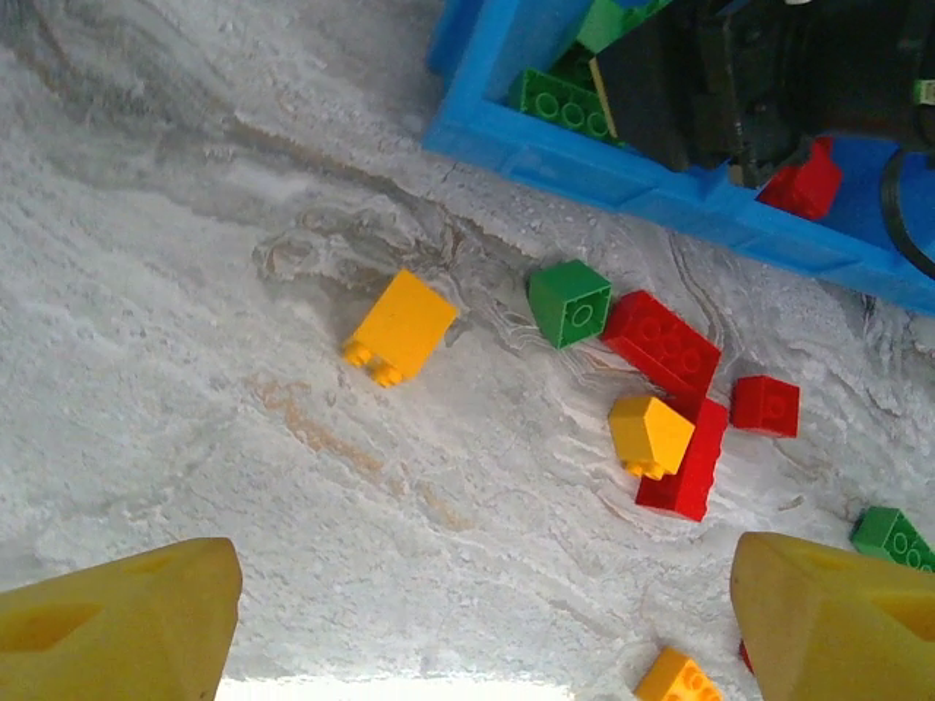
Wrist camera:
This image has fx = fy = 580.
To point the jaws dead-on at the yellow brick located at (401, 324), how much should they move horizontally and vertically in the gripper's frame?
3.5 cm to the left / 2.4 cm down
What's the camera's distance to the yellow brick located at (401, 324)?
24.5 cm
